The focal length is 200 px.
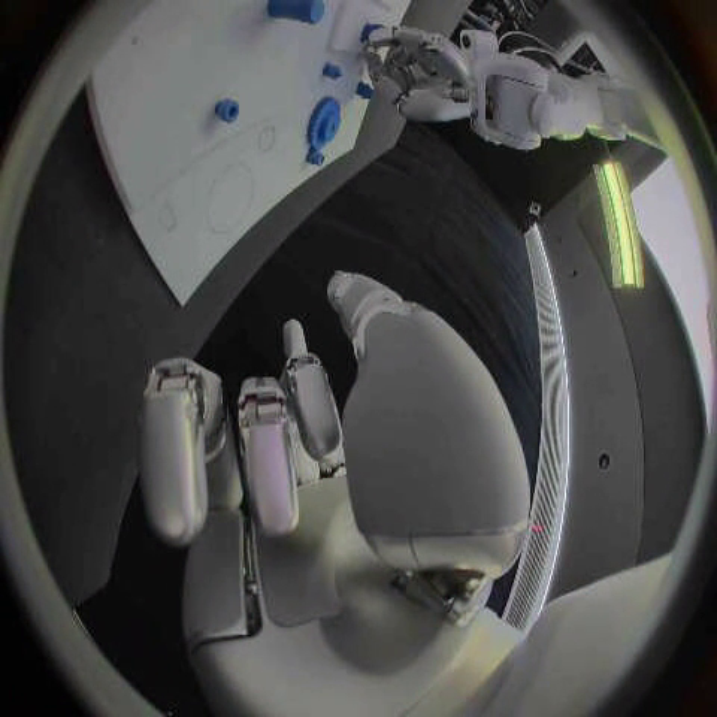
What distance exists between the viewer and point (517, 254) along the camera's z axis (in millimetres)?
1565

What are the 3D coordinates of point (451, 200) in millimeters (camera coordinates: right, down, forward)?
(737, -937, 1220)

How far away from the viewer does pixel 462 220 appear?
1209 mm

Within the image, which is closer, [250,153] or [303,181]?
[250,153]

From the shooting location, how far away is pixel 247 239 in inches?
9.48

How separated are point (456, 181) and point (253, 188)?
6.163ft

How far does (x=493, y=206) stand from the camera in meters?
1.59

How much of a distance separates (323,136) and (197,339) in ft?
0.93

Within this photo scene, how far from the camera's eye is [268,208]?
0.751ft

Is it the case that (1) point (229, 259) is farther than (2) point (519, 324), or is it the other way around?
(2) point (519, 324)

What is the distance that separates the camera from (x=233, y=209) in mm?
173

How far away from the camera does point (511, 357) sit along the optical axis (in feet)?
3.66

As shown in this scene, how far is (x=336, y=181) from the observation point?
1.292 ft

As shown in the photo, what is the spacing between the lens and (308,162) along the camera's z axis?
23.8 cm

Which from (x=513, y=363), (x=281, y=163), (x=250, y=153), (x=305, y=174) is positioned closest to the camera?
(x=250, y=153)

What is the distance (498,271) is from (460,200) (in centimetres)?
53.3

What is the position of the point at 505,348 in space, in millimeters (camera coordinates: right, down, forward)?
(1002, -51, 1100)

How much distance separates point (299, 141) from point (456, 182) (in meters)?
1.79

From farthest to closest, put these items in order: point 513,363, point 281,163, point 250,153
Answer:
point 513,363 > point 281,163 > point 250,153

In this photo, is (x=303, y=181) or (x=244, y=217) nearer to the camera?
(x=244, y=217)

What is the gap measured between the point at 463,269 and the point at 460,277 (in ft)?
0.24

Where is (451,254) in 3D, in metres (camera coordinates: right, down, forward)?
(0.590, -0.493, 1.056)

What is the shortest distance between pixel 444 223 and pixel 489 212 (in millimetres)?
922
